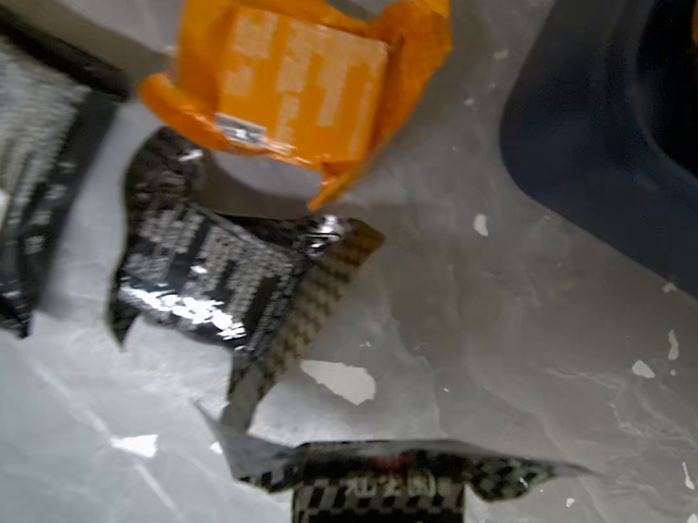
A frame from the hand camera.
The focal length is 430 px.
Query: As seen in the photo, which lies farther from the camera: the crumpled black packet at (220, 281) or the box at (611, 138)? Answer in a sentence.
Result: Between the crumpled black packet at (220, 281) and the box at (611, 138), the object deeper in the scene is the crumpled black packet.
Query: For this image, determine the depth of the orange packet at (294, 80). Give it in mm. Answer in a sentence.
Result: By my estimate, the orange packet at (294, 80) is 124 mm from the camera.
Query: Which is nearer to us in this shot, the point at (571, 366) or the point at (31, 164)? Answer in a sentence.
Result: Checking the point at (571, 366) against the point at (31, 164), the one with less depth is the point at (31, 164).
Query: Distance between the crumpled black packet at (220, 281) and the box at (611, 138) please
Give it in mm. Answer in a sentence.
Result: From the crumpled black packet at (220, 281) to the box at (611, 138) it is 102 mm.
